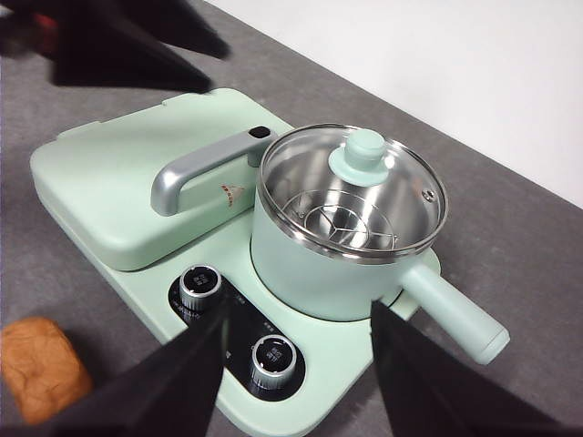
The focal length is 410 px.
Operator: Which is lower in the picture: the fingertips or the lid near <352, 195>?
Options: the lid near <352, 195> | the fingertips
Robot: the fingertips
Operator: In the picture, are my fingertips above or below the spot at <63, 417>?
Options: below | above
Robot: above
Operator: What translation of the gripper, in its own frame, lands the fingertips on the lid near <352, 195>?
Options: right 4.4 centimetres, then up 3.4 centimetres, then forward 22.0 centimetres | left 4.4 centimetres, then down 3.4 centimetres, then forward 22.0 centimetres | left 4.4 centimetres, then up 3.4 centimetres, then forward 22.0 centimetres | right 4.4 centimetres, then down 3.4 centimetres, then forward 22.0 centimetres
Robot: right 4.4 centimetres, then down 3.4 centimetres, then forward 22.0 centimetres
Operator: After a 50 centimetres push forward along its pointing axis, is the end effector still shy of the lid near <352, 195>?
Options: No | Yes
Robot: No
